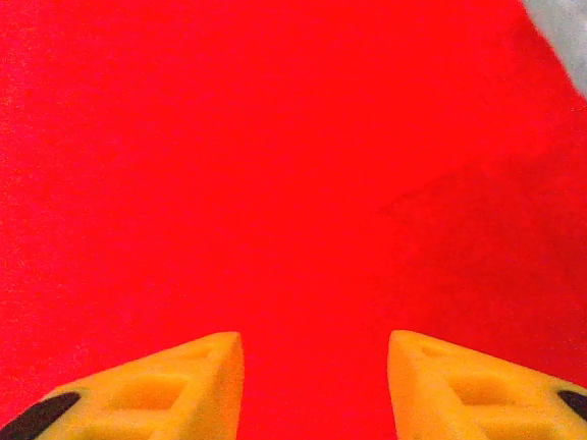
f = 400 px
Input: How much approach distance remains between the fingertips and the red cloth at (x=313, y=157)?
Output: The red cloth at (x=313, y=157) is 2 inches ahead.
